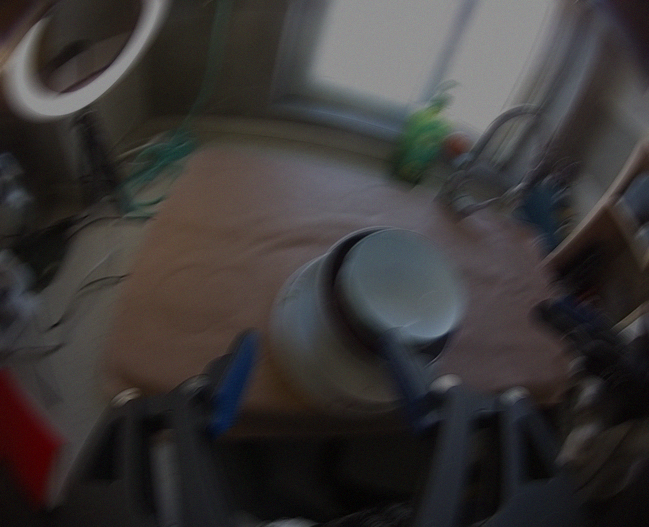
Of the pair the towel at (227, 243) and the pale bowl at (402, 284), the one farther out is the towel.
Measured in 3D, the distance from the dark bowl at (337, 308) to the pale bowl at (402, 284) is 0.074 metres.
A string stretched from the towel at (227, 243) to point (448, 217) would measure 0.431 metres.
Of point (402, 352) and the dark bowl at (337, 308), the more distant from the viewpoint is the dark bowl at (337, 308).
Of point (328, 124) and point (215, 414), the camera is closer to point (215, 414).
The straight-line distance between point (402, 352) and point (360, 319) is 0.079 metres.
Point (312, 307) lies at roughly 0.248 metres from the camera.
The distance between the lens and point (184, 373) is 0.222 metres.
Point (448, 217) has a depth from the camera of 0.472 metres.
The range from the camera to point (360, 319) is 0.173 metres.
